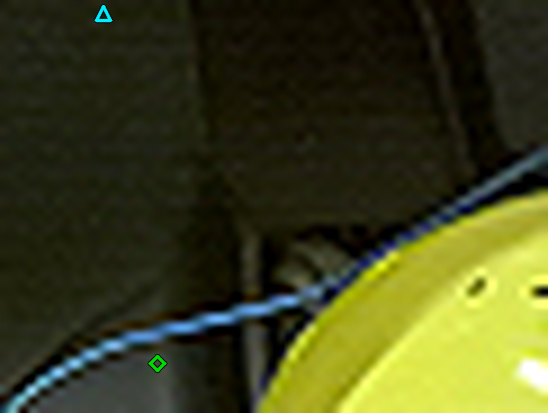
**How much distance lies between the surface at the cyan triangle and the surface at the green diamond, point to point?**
19.8 cm

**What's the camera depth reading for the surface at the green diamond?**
41.2 cm

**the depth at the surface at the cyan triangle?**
45.4 cm

